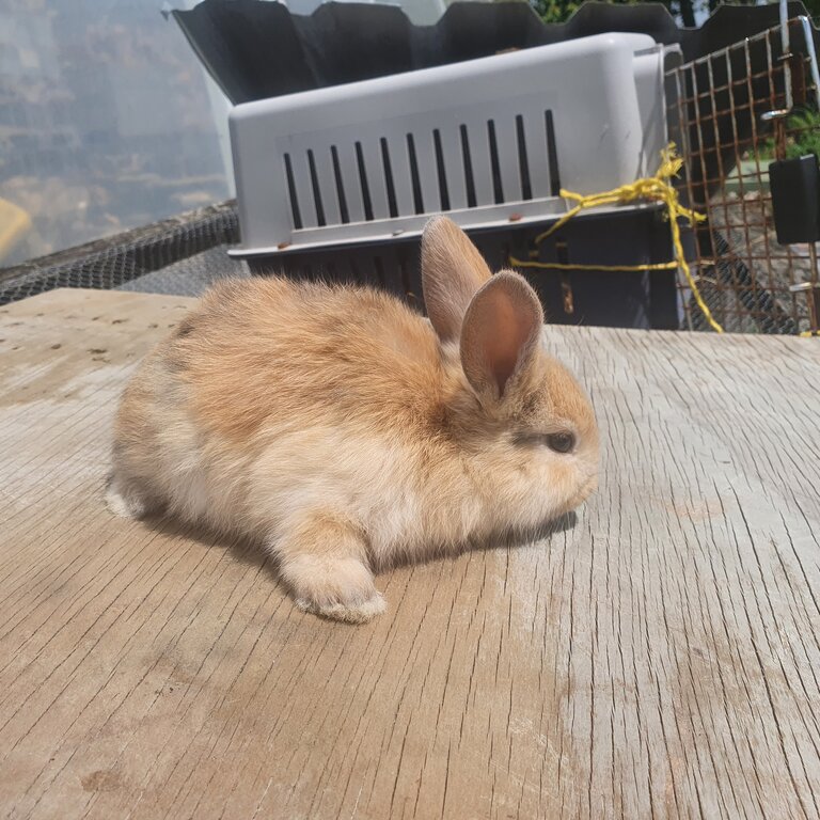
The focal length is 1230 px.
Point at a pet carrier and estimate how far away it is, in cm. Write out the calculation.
Pixel: (468, 172)
Edge pixels: (237, 178), (657, 166)
Size in the image = √((657 - 237)² + (178 - 166)²) = 420 px
Real size ≈ 41.0 cm
Depth = focal length × real size / size in the image = 1230 × 41.0 / 420 = 120.1 cm
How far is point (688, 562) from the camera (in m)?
0.735
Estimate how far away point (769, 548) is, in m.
0.740
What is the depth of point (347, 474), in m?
0.728
